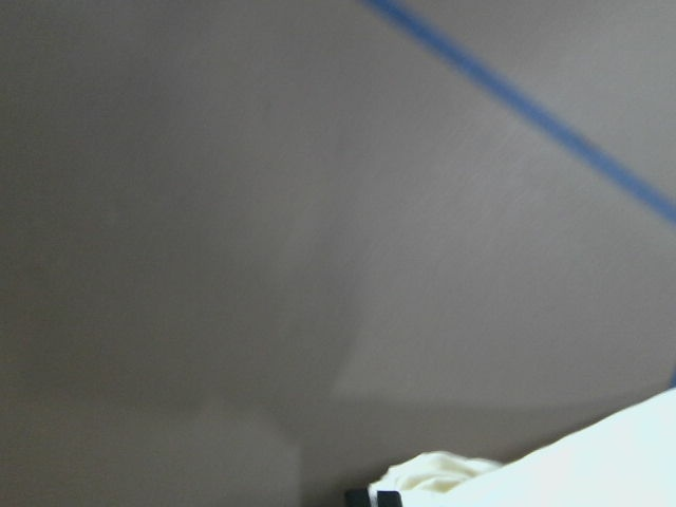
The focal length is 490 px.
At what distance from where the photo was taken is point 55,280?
0.610 ft

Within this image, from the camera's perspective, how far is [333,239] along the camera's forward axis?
8.28 inches

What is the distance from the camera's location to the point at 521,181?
0.766 feet

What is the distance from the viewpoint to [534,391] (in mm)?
227

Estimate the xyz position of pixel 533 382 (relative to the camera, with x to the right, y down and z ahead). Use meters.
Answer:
(0.090, 0.058, 0.227)

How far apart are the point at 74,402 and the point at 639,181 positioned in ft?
0.908

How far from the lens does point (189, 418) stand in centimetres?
19.2

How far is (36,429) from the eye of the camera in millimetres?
180

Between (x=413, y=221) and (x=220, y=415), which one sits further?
(x=413, y=221)

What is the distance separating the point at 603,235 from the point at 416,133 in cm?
10.7

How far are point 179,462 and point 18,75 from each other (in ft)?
0.531

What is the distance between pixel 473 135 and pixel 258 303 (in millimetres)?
125

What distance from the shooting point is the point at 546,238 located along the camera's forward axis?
234 millimetres

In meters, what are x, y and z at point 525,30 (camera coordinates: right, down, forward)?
(0.092, -0.111, 0.241)

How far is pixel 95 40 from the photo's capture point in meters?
0.196

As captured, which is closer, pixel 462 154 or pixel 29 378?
pixel 29 378

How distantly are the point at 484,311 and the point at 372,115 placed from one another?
0.102 meters

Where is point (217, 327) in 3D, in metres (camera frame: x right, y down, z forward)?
(-0.049, 0.029, 0.197)

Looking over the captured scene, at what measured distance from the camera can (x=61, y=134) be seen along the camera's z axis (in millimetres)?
191

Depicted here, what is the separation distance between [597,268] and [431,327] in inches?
3.61

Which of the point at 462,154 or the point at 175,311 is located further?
the point at 462,154
